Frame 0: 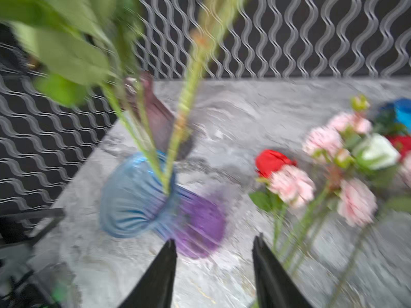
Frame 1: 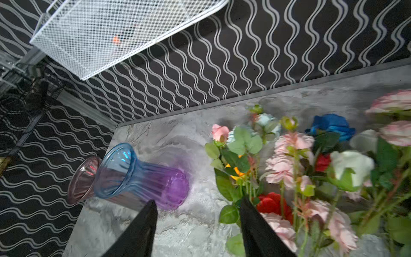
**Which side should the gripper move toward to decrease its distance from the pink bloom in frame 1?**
Right.

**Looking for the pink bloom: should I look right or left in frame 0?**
Right.

